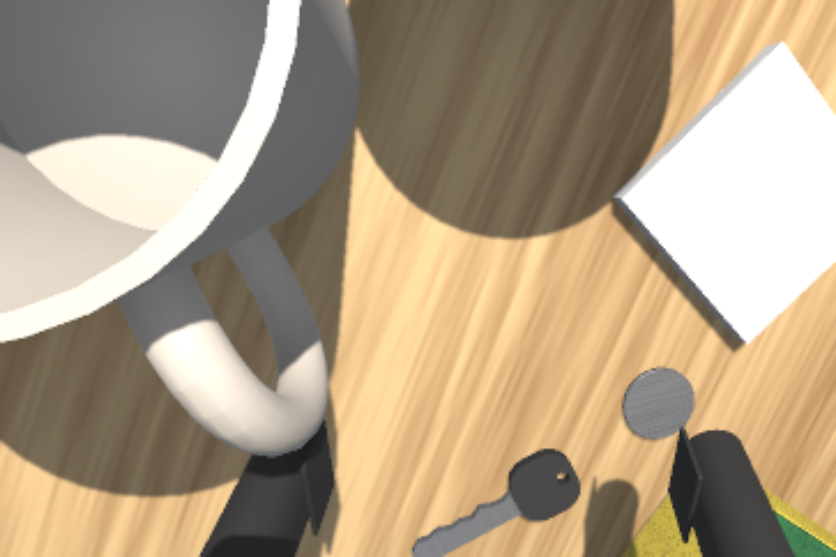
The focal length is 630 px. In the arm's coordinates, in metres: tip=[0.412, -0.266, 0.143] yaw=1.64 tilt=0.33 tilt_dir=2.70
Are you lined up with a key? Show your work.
Key: pixel (523, 496)
Spot straight below the gripper: (476, 383)
Gap right in the picture ≈ 0.014 m
Gap up in the picture ≈ -0.034 m
Picture right, in the arm's axes = (cos(yaw), sin(yaw)) = (cos(1.64), sin(1.64)) = (-0.069, 0.998)
Picture up, in the arm's axes = (-sin(yaw), cos(yaw)) = (-0.998, -0.069)
Move = gap right · picture right + gap up · picture up = 0.014 · (-0.069, 0.998) + (-0.034) · (-0.998, -0.069) = (0.033, 0.016) m
Goal = tip + move = (0.412, -0.266) + (0.033, 0.016) = (0.445, -0.250) m
Distance to move = √(0.033² + 0.016²) = 0.037 m
Lined up (within 0.02 m)? 0.037 ≥ 0.02, so no
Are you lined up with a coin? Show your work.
Coin: pixel (657, 403)
Spot straight below the gripper: (476, 383)
Gap right in the picture ≈ 0.054 m
Gap up in the picture ≈ -0.009 m
Picture right, in the arm's axes = (cos(yaw), sin(yaw)) = (cos(1.64), sin(1.64)) = (-0.069, 0.998)
Picture up, in the arm's axes = (-sin(yaw), cos(yaw)) = (-0.998, -0.069)
Move = gap right · picture right + gap up · picture up = 0.054 · (-0.069, 0.998) + (-0.009) · (-0.998, -0.069) = (0.005, 0.055) m
Goal = tip + move = (0.412, -0.266) + (0.005, 0.055) = (0.417, -0.211) m
Distance to move = √(0.005² + 0.055²) = 0.055 m
Lined up (within 0.02 m)? 0.055 ≥ 0.02, so no
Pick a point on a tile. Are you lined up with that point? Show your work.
Tile: pixel (756, 194)
Spot straight below the gripper: (476, 383)
Gap right in the picture ≈ 0.075 m
Gap up in the picture ≈ 0.053 m
Picture right, in the arm's axes = (cos(yaw), sin(yaw)) = (cos(1.64), sin(1.64)) = (-0.069, 0.998)
Picture up, in the arm's axes = (-sin(yaw), cos(yaw)) = (-0.998, -0.069)
Move = gap right · picture right + gap up · picture up = 0.075 · (-0.069, 0.998) + 0.053 · (-0.998, -0.069) = (-0.058, 0.071) m
Goal = tip + move = (0.412, -0.266) + (-0.058, 0.071) = (0.354, -0.195) m
Distance to move = √((-0.058)² + 0.071²) = 0.092 m
Lined up (within 0.02 m)? 0.092 ≥ 0.02, so no
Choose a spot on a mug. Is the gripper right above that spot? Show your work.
Mug: pixel (90, 26)
Spot straight below the gripper: (476, 383)
Gap right in the picture ≈ -0.088 m
Gap up in the picture ≈ 0.088 m
Picture right, in the arm's axes = (cos(yaw), sin(yaw)) = (cos(1.64), sin(1.64)) = (-0.069, 0.998)
Picture up, in the arm's axes = (-sin(yaw), cos(yaw)) = (-0.998, -0.069)
Move = gap right · picture right + gap up · picture up = -0.088 · (-0.069, 0.998) + 0.088 · (-0.998, -0.069) = (-0.082, -0.094) m
Goal = tip + move = (0.412, -0.266) + (-0.082, -0.094) = (0.330, -0.360) m
Distance to move = √((-0.082)² + (-0.094)²) = 0.125 m
Lined up (within 0.02 m)? 0.125 ≥ 0.02, so no
